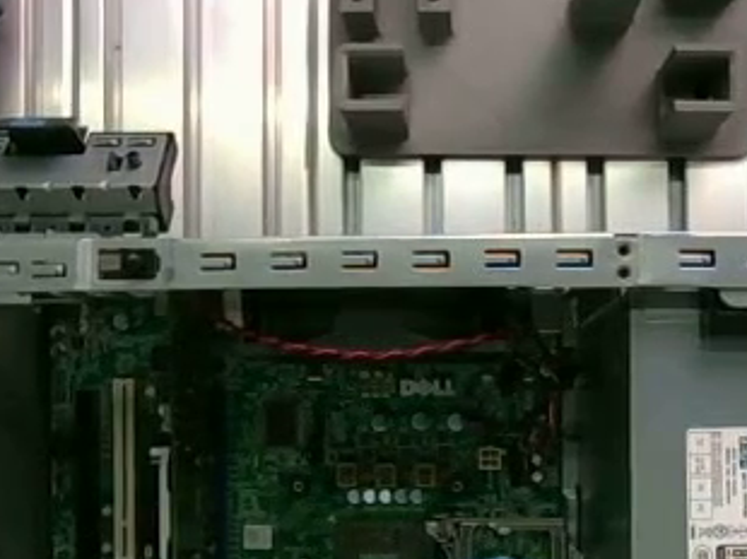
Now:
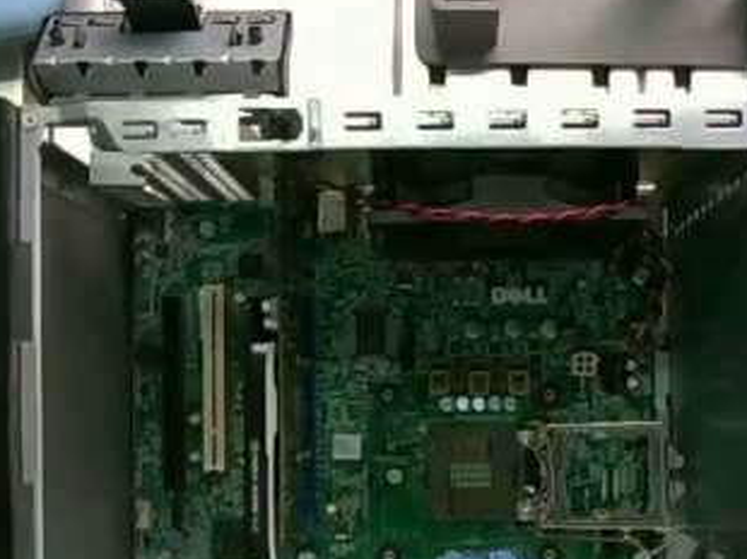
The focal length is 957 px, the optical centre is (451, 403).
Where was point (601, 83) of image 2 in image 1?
[514, 171]
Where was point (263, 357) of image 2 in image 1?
[158, 462]
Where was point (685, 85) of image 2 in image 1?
[599, 174]
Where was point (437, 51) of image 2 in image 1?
[349, 142]
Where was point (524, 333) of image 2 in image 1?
[431, 426]
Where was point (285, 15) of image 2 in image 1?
[167, 136]
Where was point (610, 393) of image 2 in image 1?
[518, 485]
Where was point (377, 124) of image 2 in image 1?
[231, 264]
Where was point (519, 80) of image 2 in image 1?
[433, 169]
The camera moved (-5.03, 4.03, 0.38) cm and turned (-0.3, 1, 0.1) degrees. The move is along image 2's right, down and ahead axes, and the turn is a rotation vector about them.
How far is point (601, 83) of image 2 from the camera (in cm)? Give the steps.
Same point in image 1: (514, 171)
Lens distortion: small
With the camera's turn undone = (514, 171) rotated by (0.3, -1, -0.1) degrees = (497, 166)
Shift in x = 497 - 601 = -104 px
Pixels from centre = 497 - 451 = 46 px
Depth = (focal length · move right - pixels from centre · move ahead) / shift = (957 · (-5.03) - 46 · 0.38) / (-104) = (-4813.71 - 17.48) / (-104) = -4831.19 / (-104) = 46.5 cm
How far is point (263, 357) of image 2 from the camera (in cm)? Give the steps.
Same point in image 1: (158, 462)
Lens distortion: small
With the camera's turn undone = (158, 462) rotated by (0.3, -1, -0.1) degrees = (140, 458)
Shift in x = 140 - 263 = -123 px
Pixels from centre = 140 - 451 = -311 px
Depth = (focal length · move right - pixels from centre · move ahead) / shift = (957 · (-5.03) - (-311) · 0.38) / (-123) = (-4813.71 - (-118.18)) / (-123) = -4695.53 / (-123) = 38.2 cm
